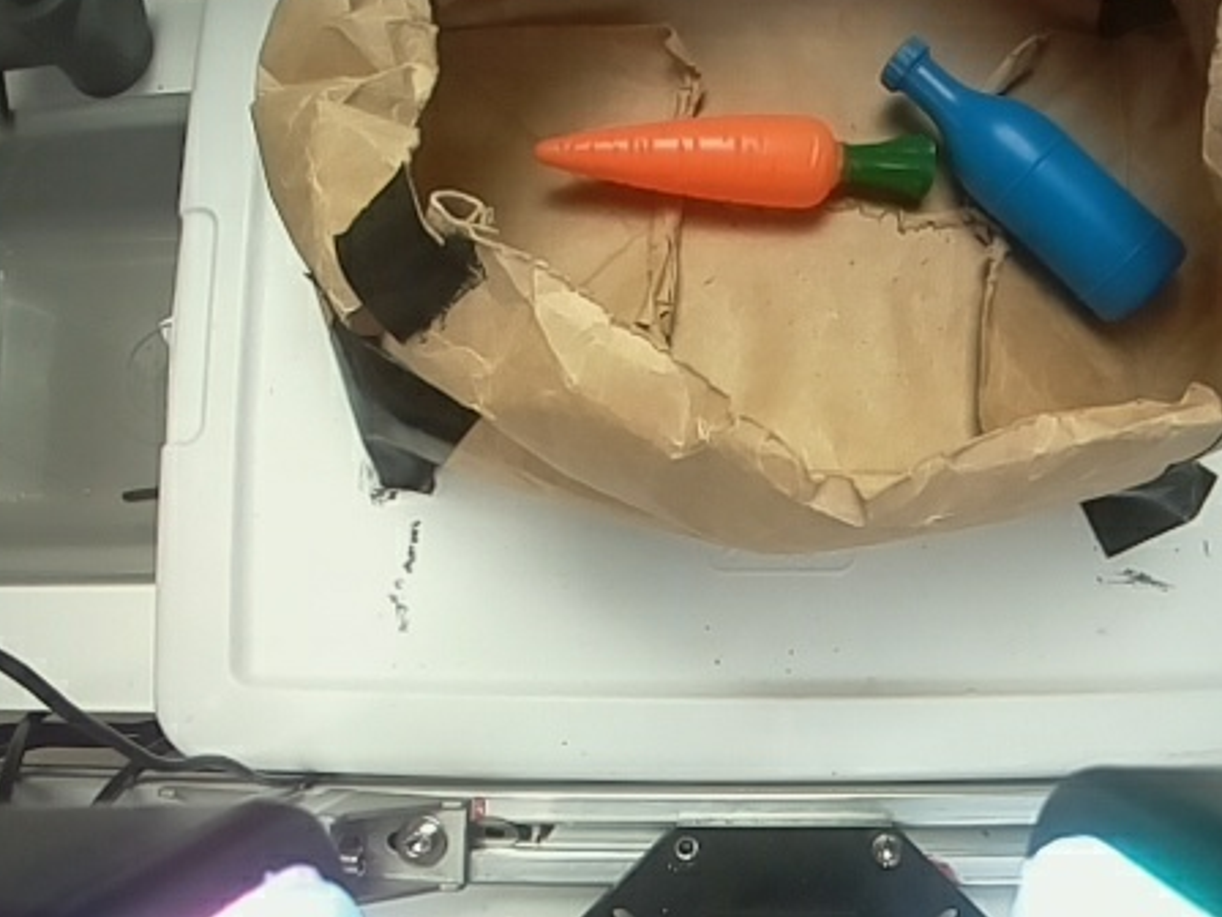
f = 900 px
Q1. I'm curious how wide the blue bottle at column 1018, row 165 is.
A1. 3.2 cm

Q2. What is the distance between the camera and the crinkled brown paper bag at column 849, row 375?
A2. 29.7 cm

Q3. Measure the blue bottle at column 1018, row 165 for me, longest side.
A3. 10.9 cm

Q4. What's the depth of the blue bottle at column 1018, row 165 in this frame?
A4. 27.2 cm

